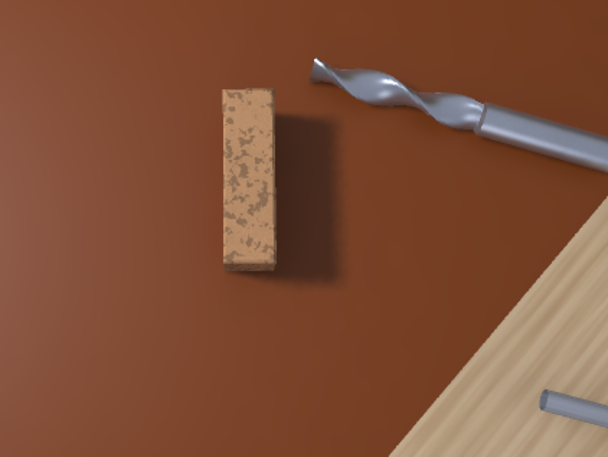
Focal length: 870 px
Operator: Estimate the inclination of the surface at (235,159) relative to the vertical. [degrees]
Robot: 90
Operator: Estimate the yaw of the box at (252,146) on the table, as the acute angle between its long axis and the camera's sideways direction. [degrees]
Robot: 89
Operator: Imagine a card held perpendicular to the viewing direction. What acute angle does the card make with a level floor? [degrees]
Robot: 9
